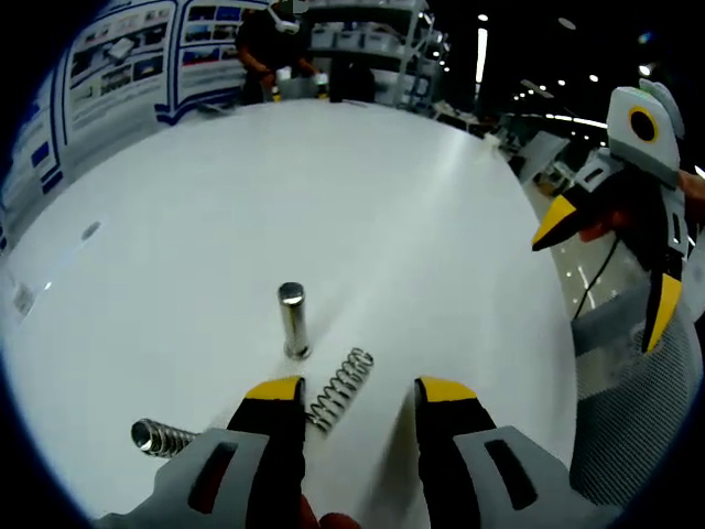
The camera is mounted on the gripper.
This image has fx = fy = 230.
Query: What's the spatial distance between the spring at (340, 388) and the bare pin at (292, 320)?
Result: 5.4 centimetres
Query: What's the spatial distance between the point at (193, 316) and the point at (479, 194)?
Result: 44.8 centimetres
Query: What's the spatial distance between the point at (449, 171) and the point at (169, 224)?
Result: 48.8 centimetres
